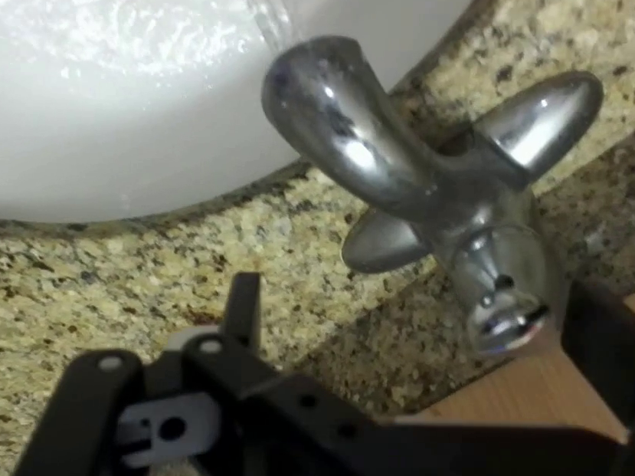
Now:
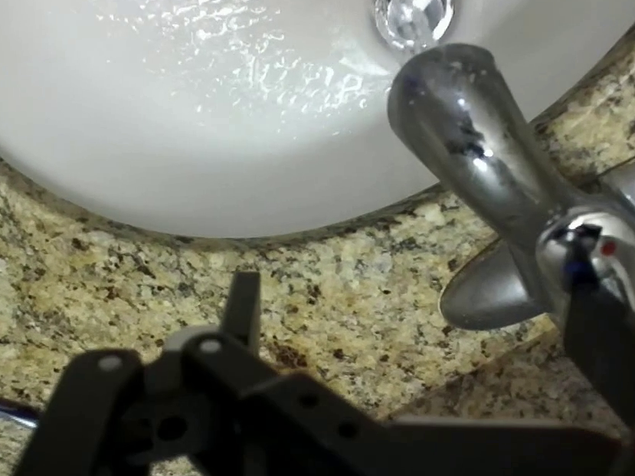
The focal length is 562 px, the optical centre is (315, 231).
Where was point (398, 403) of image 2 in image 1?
[315, 343]
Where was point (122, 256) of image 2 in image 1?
[12, 255]
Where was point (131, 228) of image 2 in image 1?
[16, 224]
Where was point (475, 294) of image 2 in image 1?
[372, 244]
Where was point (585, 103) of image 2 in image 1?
[454, 56]
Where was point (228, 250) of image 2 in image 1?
[125, 233]
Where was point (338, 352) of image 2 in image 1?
hidden
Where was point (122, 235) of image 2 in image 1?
[9, 234]
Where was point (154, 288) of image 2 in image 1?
[55, 281]
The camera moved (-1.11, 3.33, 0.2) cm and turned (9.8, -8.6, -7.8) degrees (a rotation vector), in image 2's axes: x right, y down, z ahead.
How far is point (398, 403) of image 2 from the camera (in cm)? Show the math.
Same point in image 1: (315, 343)
Lens distortion: small
With the camera's turn undone = (315, 343) rotated by (-9.8, 8.6, 7.8) degrees = (379, 454)
Shift in y = 454 − 403 = 51 px
Pixels from centre = 454 − 231 = 223 px
Depth = (focal length × move down − pixels from centre × move ahead) ÷ shift = (562 × 3.33 − 223 × 0.2) ÷ 51 = (1871.46 − 44.6) ÷ 51 = 1826.86 ÷ 51 = 35.8 cm
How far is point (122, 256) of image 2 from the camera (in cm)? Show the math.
Same point in image 1: (12, 255)
Lens distortion: small
With the camera's turn undone = (12, 255) rotated by (-9.8, 8.6, 7.8) degrees = (103, 314)
Shift in y = 314 − 256 = 58 px
Pixels from centre = 314 − 231 = 83 px
Depth = (focal length × move down − pixels from centre × move ahead) ÷ shift = (562 × 3.33 − 83 × 0.2) ÷ 58 = (1871.46 − 16.6) ÷ 58 = 1854.86 ÷ 58 = 32.0 cm
